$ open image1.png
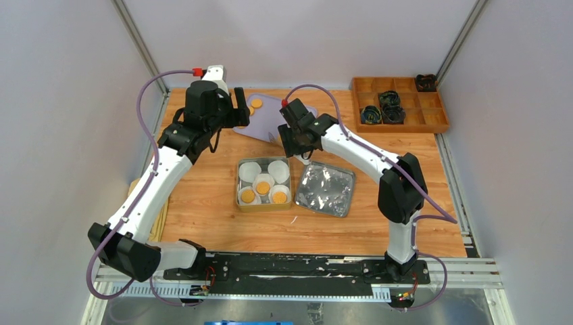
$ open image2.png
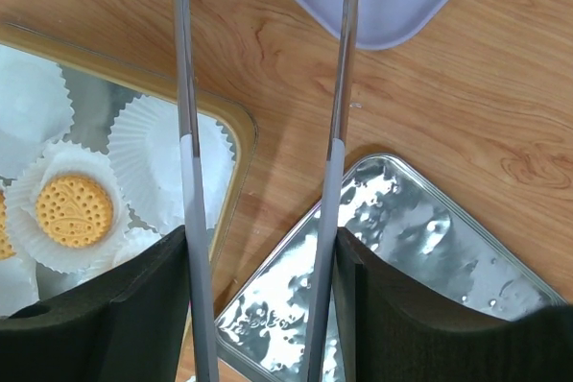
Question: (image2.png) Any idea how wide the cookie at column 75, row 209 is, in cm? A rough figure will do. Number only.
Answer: 5

